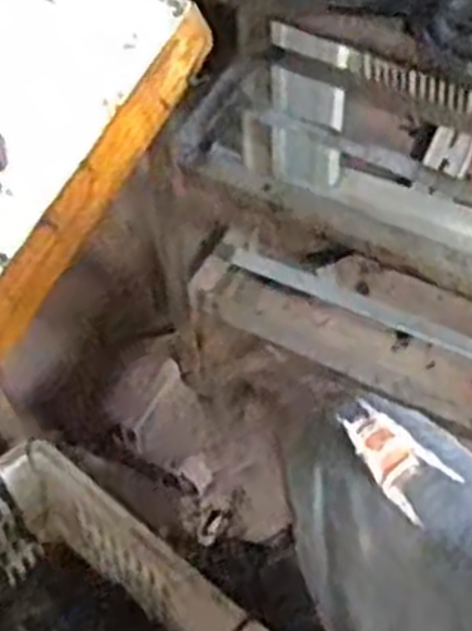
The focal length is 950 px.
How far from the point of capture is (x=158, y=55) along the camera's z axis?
2.067ft

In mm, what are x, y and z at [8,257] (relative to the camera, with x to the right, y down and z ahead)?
(-129, -33, 548)

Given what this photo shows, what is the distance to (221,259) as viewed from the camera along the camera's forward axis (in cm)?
114.3

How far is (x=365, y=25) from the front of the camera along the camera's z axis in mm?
660

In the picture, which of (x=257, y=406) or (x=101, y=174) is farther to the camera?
(x=257, y=406)

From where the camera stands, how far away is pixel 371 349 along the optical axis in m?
1.347

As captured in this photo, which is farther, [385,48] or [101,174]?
[385,48]

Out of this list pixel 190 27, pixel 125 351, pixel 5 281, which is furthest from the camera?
pixel 125 351

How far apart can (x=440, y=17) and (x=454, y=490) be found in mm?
310

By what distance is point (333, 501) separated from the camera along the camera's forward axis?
2.136ft

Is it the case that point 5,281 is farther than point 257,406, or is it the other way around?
point 257,406

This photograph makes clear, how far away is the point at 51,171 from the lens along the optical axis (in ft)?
1.891

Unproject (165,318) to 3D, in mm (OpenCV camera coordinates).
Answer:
(-89, 4, 1221)

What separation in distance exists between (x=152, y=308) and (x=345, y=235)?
409mm

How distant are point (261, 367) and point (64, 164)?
28.10 inches

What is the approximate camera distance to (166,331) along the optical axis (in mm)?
1222

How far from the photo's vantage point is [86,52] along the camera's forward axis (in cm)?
62.9

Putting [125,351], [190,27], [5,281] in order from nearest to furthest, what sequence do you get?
[5,281], [190,27], [125,351]

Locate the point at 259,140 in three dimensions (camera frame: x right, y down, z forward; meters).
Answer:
(0.029, -0.214, 1.158)

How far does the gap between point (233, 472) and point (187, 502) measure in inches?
3.18

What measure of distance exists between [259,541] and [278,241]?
0.396 m

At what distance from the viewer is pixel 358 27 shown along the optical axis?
2.178 ft

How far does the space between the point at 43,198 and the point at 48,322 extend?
61.5 centimetres
